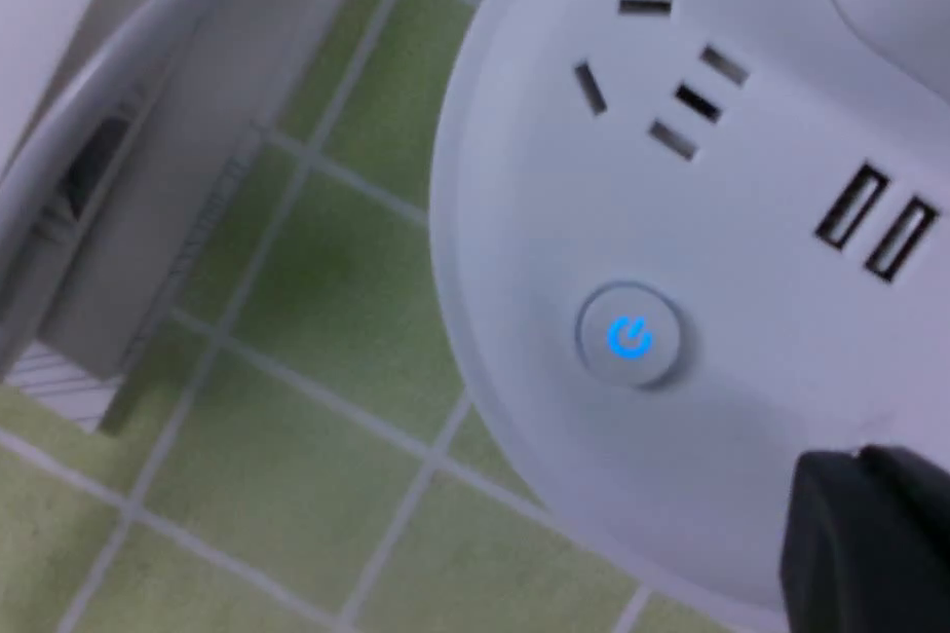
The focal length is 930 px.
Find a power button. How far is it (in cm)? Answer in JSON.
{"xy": [631, 333], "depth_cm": 14.7}
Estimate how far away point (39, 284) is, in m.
0.160
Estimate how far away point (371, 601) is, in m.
0.186
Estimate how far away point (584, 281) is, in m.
0.148
